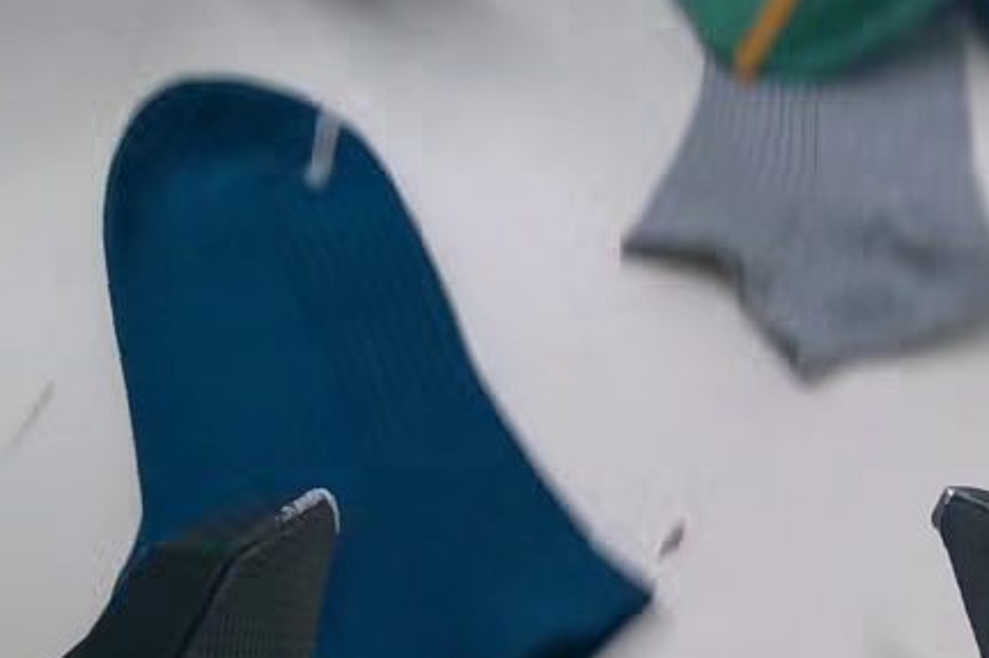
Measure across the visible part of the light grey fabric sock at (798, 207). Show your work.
Real size ≈ 9.6 cm
Endpoints: (626, 253), (972, 161)
Size in pixels = √((972 - 626)² + (253 - 161)²) = 358 px
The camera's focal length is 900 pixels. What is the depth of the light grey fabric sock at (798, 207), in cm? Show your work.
Distance from the camera = focal length · real size / size in pixels = 900 · 9.6 / 358 = 24.1 cm
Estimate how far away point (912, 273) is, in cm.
20.8
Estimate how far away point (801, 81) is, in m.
0.250
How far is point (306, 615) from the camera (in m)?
0.093
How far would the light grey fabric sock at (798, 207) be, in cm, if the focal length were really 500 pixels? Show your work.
Distance from the camera = focal length · real size / size in pixels = 500 · 9.6 / 358 = 13.4 cm
